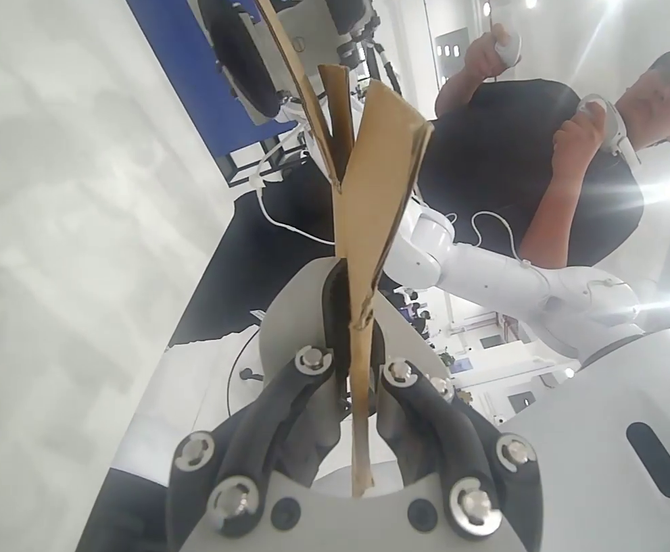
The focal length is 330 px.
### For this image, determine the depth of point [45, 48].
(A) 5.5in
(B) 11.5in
B

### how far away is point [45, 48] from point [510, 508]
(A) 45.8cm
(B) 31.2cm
A

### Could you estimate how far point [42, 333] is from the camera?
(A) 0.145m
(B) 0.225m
B

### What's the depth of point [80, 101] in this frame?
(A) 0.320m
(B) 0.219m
A

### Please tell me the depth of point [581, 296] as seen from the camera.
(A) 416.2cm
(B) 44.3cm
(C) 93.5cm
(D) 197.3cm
B

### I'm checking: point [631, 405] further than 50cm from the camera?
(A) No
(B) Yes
A

